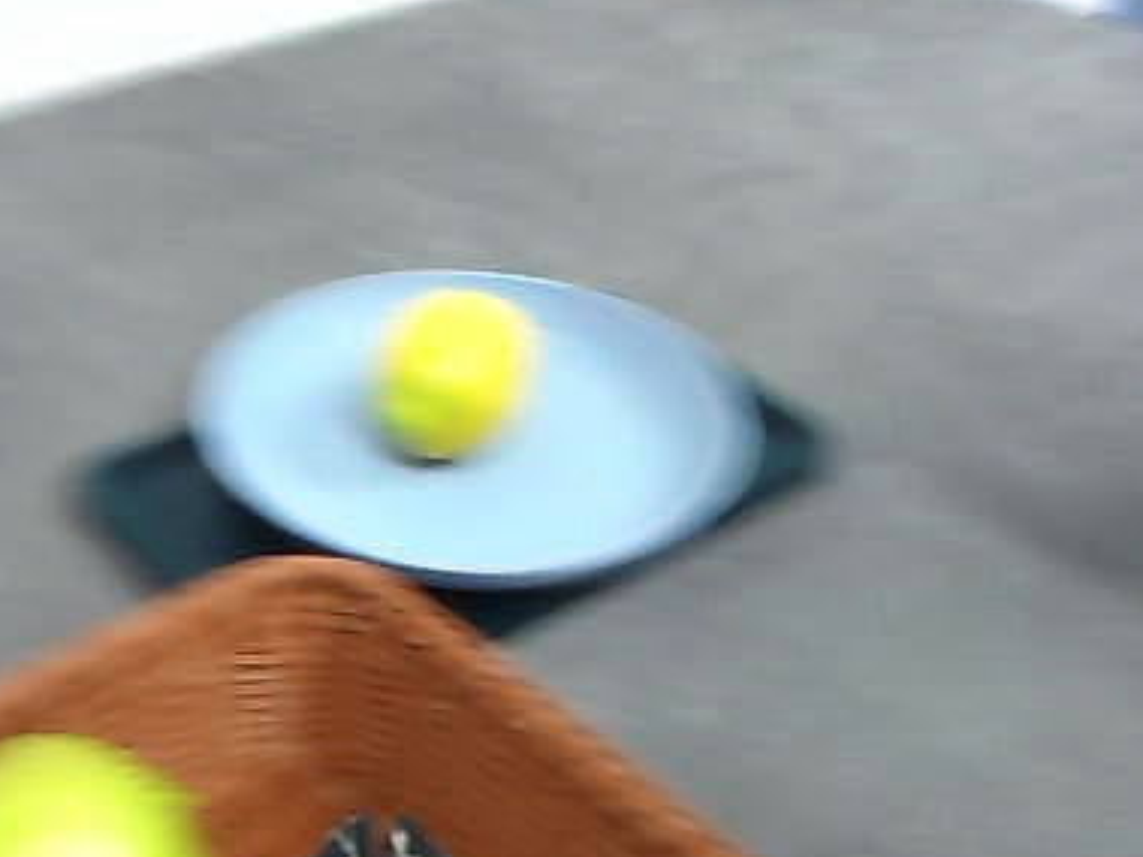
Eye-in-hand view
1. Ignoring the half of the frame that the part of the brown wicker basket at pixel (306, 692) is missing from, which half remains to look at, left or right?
left
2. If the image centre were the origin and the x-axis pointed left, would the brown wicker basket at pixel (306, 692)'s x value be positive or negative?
positive
